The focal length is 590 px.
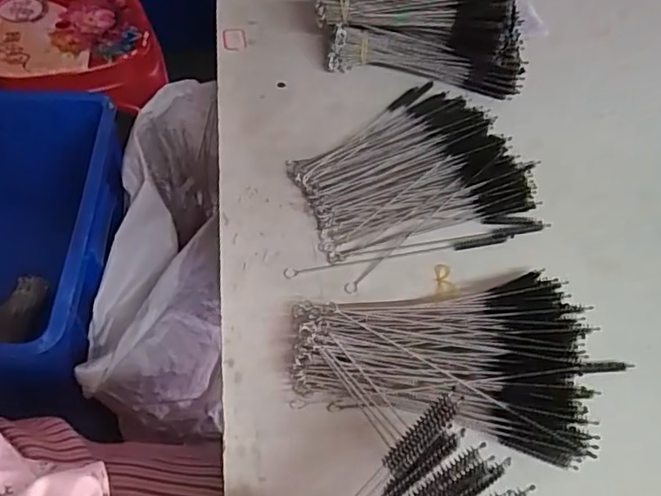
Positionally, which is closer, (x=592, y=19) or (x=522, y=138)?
(x=522, y=138)

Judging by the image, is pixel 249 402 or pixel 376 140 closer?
pixel 249 402

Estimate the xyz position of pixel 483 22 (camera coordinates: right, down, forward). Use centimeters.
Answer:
(14.6, -21.5, 56.2)

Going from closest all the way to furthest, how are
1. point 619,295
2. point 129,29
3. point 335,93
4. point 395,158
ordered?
point 619,295, point 395,158, point 335,93, point 129,29

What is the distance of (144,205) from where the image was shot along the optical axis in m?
0.765

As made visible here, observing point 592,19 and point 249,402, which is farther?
point 592,19

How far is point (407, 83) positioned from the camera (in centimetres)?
62.2

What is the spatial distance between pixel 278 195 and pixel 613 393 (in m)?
0.311

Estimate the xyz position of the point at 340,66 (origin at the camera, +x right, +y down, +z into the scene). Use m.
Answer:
(0.011, -0.192, 0.624)

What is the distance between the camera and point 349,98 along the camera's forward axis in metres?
0.613

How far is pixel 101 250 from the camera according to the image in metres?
0.752

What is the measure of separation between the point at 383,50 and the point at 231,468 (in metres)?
0.439

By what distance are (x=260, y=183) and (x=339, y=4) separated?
0.214 meters

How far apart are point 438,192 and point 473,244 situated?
0.056 m

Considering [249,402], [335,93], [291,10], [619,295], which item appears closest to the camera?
[249,402]

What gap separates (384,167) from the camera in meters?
0.534

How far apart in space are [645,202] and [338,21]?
1.156 feet

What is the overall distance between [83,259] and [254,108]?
11.31 inches

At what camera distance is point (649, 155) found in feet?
1.919

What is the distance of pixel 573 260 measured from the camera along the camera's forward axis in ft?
1.657

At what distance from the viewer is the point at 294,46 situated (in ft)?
2.156

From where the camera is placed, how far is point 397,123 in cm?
57.3

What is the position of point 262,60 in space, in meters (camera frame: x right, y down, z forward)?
(-0.075, -0.206, 0.650)
